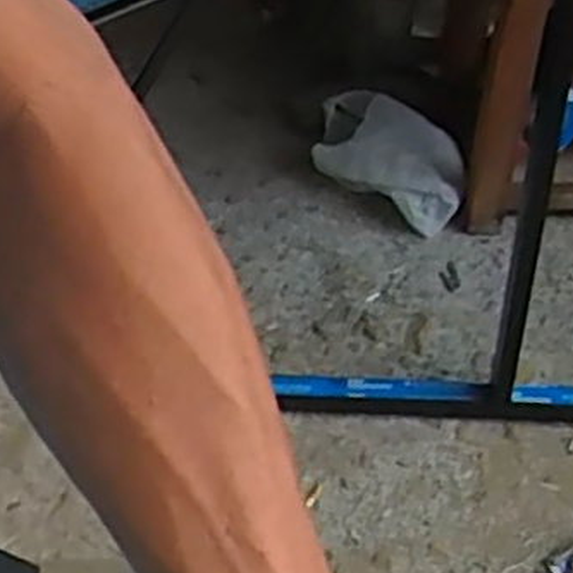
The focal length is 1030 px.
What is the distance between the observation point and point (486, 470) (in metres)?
1.423

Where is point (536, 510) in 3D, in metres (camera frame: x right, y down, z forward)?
(0.338, 0.303, 1.367)

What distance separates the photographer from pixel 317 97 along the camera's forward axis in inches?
80.84

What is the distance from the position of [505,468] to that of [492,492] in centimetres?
4.5

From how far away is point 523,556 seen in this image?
1.311 metres

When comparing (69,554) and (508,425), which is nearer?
(69,554)

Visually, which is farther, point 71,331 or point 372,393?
point 372,393

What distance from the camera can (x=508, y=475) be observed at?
141.5cm

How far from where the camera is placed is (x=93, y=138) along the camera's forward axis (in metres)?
0.263

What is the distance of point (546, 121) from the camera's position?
5.609ft

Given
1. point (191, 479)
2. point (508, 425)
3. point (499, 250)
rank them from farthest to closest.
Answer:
1. point (499, 250)
2. point (508, 425)
3. point (191, 479)

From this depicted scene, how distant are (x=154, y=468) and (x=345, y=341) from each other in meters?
1.329

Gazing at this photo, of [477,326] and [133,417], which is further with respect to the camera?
[477,326]

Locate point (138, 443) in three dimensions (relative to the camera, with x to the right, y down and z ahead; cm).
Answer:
(-3.8, 4.0, 26.4)

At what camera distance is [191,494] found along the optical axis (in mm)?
264

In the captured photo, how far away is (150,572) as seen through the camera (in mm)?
270

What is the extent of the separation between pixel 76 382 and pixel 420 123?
1.555m

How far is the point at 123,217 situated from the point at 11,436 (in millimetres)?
1258

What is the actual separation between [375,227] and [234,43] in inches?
22.94

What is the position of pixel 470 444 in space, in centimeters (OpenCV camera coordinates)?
(26.3, 22.6, 144.9)

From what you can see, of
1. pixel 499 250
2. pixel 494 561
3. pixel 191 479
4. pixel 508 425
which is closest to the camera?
pixel 191 479

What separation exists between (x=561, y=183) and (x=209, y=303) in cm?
160.2

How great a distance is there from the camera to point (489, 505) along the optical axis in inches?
54.44
